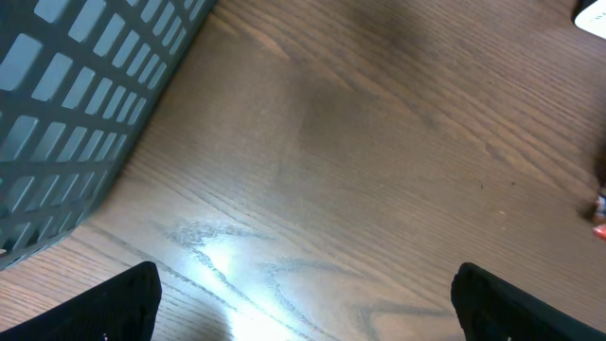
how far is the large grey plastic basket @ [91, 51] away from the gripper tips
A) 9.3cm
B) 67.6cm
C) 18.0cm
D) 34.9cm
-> C
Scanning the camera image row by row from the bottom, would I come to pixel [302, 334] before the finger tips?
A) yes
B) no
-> A
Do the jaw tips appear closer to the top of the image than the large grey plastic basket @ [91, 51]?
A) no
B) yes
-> A
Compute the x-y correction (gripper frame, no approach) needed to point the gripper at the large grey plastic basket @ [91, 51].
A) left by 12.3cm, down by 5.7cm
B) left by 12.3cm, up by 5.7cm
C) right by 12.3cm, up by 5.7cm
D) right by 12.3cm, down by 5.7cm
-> B
